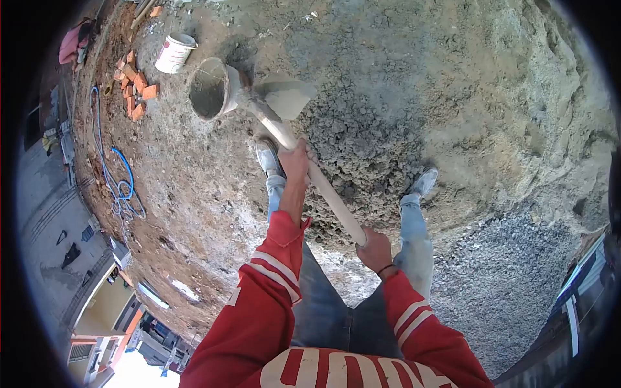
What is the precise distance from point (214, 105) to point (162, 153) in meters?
0.72

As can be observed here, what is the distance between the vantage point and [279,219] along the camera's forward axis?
390 millimetres

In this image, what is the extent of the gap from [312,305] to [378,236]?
25.8 cm

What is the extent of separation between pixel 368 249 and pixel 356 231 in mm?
55

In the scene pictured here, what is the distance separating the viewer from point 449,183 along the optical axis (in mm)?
922

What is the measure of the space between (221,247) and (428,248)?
1581 mm

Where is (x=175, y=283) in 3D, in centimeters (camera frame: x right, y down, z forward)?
(-318.9, 189.5, 315.0)

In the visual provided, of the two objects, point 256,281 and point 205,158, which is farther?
point 205,158

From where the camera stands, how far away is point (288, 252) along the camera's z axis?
1.205 feet

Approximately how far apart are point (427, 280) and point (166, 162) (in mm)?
1665

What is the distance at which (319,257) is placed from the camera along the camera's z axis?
137.0cm

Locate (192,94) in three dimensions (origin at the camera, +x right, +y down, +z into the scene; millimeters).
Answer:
(-584, -461, 674)

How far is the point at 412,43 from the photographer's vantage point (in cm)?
64.7

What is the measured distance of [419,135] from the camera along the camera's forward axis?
2.742 ft

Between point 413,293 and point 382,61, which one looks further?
point 382,61

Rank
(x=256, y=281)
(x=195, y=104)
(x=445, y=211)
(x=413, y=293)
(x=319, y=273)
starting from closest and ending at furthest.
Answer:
(x=256, y=281) < (x=413, y=293) < (x=319, y=273) < (x=195, y=104) < (x=445, y=211)

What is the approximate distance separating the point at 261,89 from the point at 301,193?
12.61 inches

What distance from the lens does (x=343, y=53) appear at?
0.71 meters

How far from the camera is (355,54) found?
713 mm

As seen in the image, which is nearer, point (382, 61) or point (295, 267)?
point (295, 267)

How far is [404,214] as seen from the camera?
80.5 cm

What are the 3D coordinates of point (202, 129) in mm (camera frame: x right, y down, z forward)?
(-694, -390, 962)

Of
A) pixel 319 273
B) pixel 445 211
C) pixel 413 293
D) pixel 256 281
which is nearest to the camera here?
pixel 256 281
